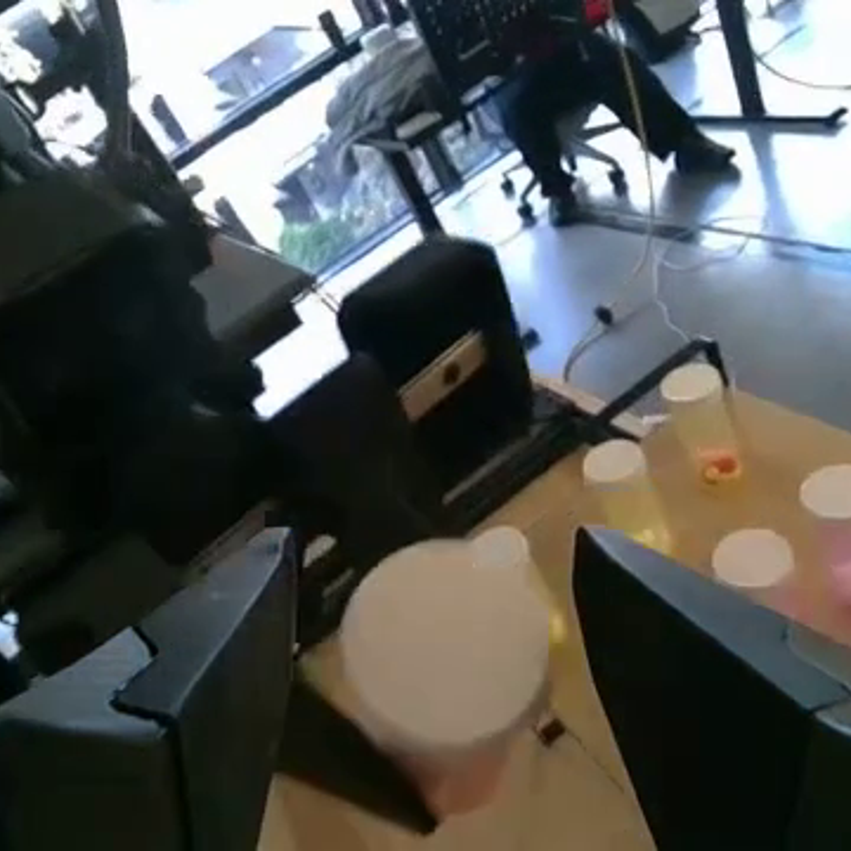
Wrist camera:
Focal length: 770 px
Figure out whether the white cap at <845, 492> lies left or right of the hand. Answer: I'm going with right.
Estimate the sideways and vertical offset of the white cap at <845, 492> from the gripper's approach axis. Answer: It's 6.2 inches right and 2.5 inches down.
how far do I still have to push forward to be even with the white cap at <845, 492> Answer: Roughly 5.9 inches ahead of the tips.
